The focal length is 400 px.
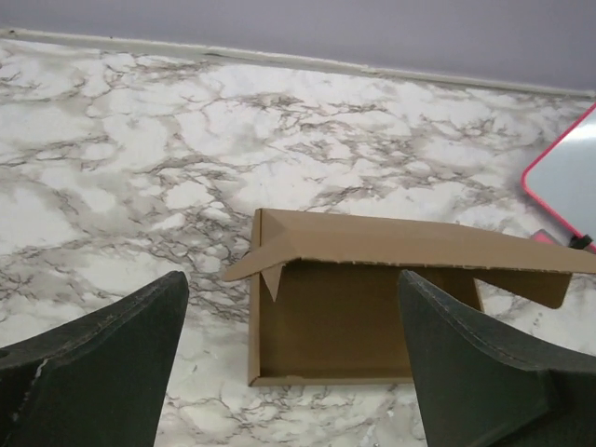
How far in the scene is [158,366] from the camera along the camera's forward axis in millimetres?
120

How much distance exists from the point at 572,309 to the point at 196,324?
1.675 feet

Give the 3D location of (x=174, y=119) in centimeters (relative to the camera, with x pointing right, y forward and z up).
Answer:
(-17.1, 56.5, 14.4)

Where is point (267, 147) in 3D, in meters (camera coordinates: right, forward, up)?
(-0.043, 0.575, 0.107)

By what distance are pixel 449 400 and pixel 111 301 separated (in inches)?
16.27

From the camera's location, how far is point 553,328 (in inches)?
20.93

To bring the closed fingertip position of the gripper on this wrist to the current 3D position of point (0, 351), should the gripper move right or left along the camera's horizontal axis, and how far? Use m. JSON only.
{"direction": "left", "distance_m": 0.057}

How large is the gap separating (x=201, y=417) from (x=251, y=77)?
48.3 centimetres

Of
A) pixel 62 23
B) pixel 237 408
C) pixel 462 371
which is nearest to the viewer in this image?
pixel 462 371

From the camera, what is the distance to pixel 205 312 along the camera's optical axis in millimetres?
447

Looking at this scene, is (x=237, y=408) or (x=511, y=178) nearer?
(x=237, y=408)

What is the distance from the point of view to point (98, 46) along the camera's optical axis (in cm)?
60.1

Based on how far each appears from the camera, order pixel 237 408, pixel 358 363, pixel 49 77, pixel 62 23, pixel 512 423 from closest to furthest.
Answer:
1. pixel 512 423
2. pixel 237 408
3. pixel 358 363
4. pixel 49 77
5. pixel 62 23

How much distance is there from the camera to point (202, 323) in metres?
0.441

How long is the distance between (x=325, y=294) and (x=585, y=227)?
1.373ft

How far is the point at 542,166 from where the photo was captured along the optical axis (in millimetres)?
604

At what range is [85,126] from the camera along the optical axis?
0.530 meters

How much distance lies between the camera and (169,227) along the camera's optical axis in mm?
487

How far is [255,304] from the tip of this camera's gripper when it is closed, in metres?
0.291

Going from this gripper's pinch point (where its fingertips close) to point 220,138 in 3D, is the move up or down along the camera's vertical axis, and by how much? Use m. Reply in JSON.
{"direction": "up", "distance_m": 0.139}

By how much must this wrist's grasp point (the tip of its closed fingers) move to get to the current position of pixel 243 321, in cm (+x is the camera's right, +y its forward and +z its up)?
(-5.8, 30.2, -8.9)

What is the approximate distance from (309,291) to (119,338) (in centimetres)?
39.5

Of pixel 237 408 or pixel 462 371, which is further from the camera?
pixel 237 408

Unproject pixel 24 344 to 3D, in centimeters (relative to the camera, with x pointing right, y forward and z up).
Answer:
(-5.7, 8.4, -2.5)

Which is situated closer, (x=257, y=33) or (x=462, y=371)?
(x=462, y=371)

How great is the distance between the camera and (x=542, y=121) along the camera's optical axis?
74.5 cm

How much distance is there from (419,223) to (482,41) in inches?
17.19
